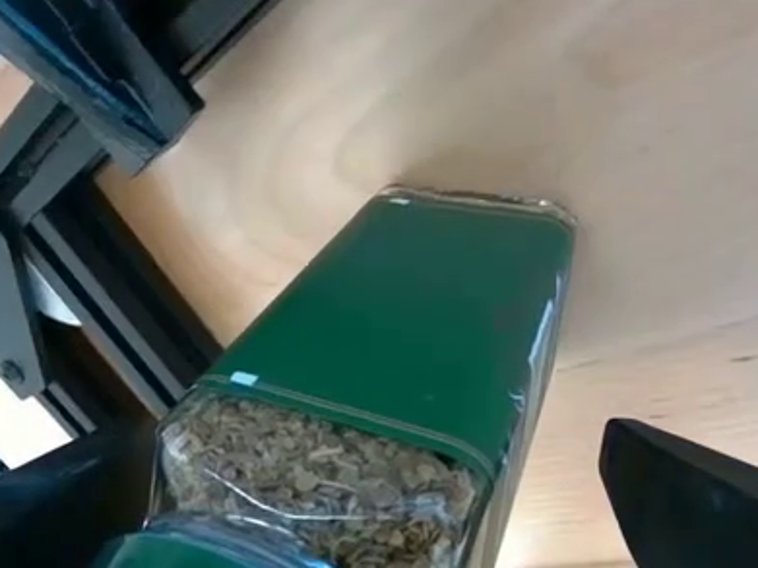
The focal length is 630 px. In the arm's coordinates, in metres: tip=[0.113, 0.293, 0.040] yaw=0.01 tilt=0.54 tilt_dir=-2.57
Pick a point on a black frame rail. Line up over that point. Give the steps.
Black frame rail: pixel (111, 47)
Going straight down, the gripper lands at: (459, 305)
Offset right in the picture ≈ -0.066 m
Offset up in the picture ≈ 0.056 m
Picture right, in the arm's axes = (cos(yaw), sin(yaw)) = (cos(0.01), sin(0.01)) = (1.000, 0.010)
Picture up, in the arm's axes = (-sin(yaw), cos(yaw)) = (-0.010, 1.000)
Move = offset right · picture right + offset up · picture up = -0.066 · (1.000, 0.010) + 0.056 · (-0.010, 1.000) = (-0.067, 0.055) m
New position = tip + move = (0.113, 0.293) + (-0.067, 0.055) = (0.046, 0.348) m
Length of the move = √((-0.067)² + 0.055²) = 0.087 m
Already lined up (within 0.02 m)? 0.087 ≥ 0.02, so no
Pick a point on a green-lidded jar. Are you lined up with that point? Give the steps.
Green-lidded jar: pixel (349, 431)
Going straight down, the gripper lands at: (459, 305)
Offset right in the picture ≈ 0.004 m
Offset up in the picture ≈ 0.024 m, ignoring height (the point only appears below the landing spot because of the viewpoint)
Picture right, in the arm's axes = (cos(yaw), sin(yaw)) = (cos(0.01), sin(0.01)) = (1.000, 0.010)
Picture up, in the arm's axes = (-sin(yaw), cos(yaw)) = (-0.010, 1.000)
Move = offset right · picture right + offset up · picture up = 0.004 · (1.000, 0.010) + 0.024 · (-0.010, 1.000) = (0.004, 0.024) m
New position = tip + move = (0.113, 0.293) + (0.004, 0.024) = (0.117, 0.317) m
Length of the move = √(0.004² + 0.024²) = 0.024 m
Lined up (within 0.02 m)? 0.024 ≥ 0.02, so no
